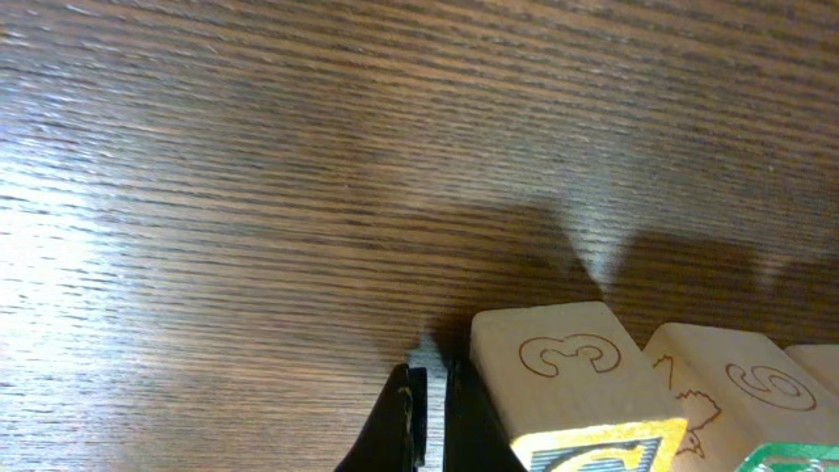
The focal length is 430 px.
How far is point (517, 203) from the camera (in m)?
0.080
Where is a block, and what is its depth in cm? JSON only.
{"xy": [590, 413], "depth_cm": 7.0}
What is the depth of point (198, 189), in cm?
7.3
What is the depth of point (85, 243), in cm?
7.6
